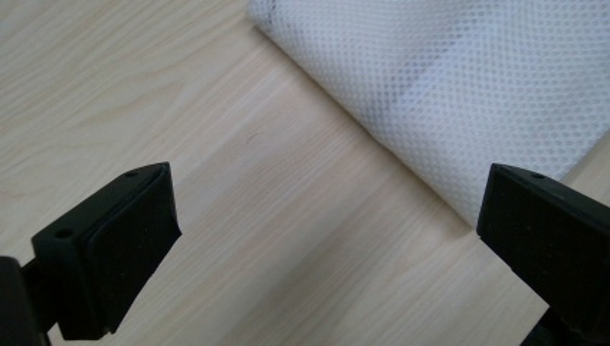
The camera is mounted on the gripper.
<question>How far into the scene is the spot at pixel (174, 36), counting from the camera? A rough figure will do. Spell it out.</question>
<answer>twenty-one centimetres</answer>
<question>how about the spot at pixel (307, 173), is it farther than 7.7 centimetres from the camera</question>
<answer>yes</answer>
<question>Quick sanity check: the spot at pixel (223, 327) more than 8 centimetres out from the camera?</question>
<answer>yes</answer>
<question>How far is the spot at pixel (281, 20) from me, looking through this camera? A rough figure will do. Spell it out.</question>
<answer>twenty centimetres</answer>
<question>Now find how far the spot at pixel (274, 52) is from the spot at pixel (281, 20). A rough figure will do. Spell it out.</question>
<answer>two centimetres</answer>
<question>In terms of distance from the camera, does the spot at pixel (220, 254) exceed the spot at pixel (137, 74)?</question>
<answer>no</answer>
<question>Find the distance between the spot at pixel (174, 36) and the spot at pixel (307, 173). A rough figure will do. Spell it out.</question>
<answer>thirteen centimetres</answer>
